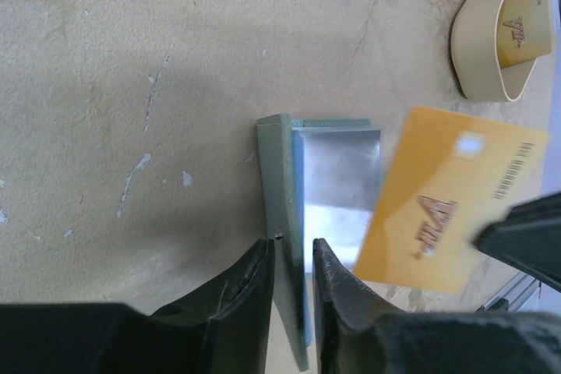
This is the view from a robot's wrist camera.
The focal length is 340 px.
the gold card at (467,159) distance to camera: 4.9 inches
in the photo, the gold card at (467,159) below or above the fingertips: Above
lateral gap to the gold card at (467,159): Right by 2.6 inches
